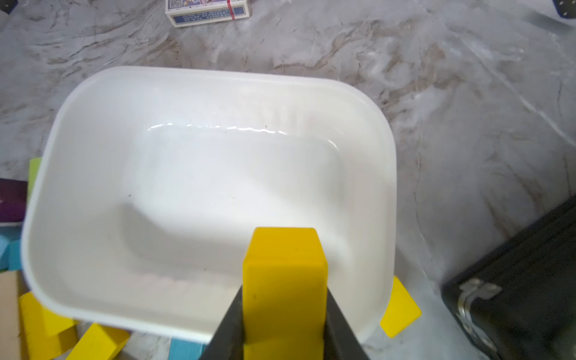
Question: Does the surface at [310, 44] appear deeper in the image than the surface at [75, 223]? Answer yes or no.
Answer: Yes

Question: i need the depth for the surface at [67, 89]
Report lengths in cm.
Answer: The camera is 22.9 centimeters from the surface at [67, 89].

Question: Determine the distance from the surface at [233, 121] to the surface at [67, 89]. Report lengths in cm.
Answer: Straight line: 20.5 centimeters.

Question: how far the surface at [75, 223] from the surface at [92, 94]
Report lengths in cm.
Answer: About 8.9 centimeters apart.

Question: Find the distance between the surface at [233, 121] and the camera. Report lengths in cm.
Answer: Depth: 19.4 centimeters.

